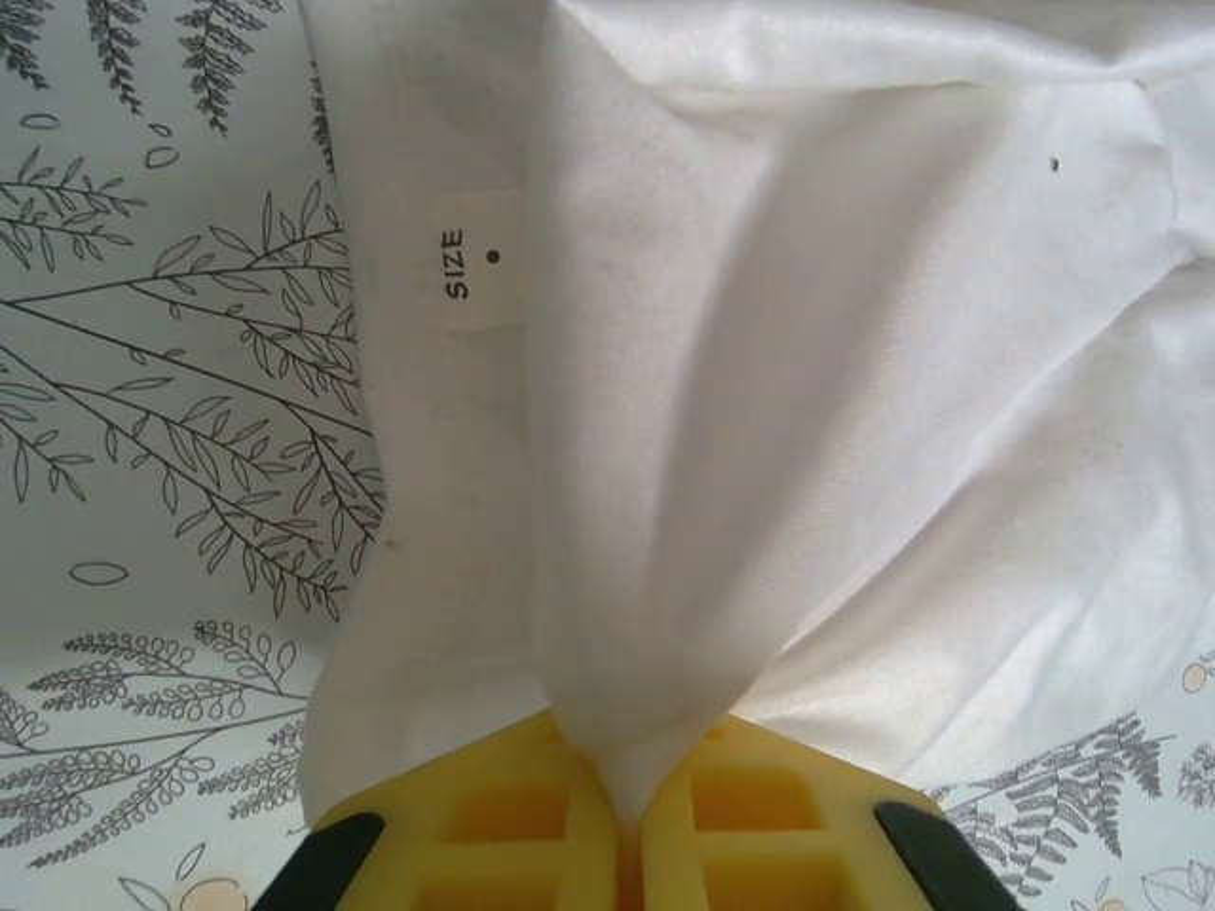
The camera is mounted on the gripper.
Imagine someone sliding the small white tag over to the white cloth @ (849, 175). Right or left, in the image?
right
Does the small white tag come in wider than 0.03 metres?
no
